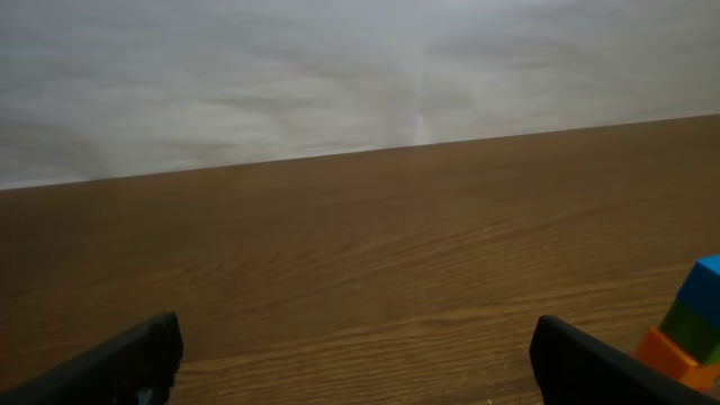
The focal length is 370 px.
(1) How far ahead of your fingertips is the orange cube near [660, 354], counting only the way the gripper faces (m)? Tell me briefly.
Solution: Around 0.103 m forward.
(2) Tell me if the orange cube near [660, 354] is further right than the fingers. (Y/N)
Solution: Y
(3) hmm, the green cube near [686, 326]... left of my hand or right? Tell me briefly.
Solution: Right, no doubt.
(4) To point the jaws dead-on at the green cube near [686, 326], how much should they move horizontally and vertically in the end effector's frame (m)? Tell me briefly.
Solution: Move the gripper 0.191 m right and 0.086 m down.
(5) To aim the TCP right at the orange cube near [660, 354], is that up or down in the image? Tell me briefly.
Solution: In the picture, down.
